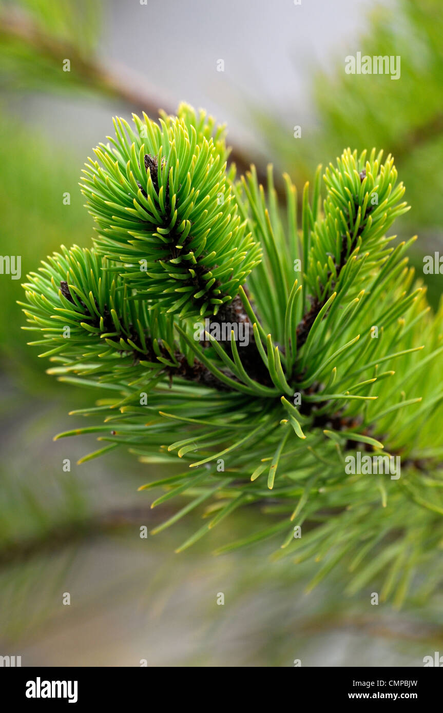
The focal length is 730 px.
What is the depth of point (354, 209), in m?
0.201
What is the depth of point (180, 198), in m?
0.185
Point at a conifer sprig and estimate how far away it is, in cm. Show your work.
Position in the image: (170, 213)
Endpoints: (134, 115), (208, 314)
Size in the image = √((208 - 134)² + (314 - 115)²) = 212 px
Actual size ≈ 5.5 cm
Depth = focal length × actual size / size in the image = 730 × 5.5 / 212 = 18.9 cm
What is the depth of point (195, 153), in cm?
18.6
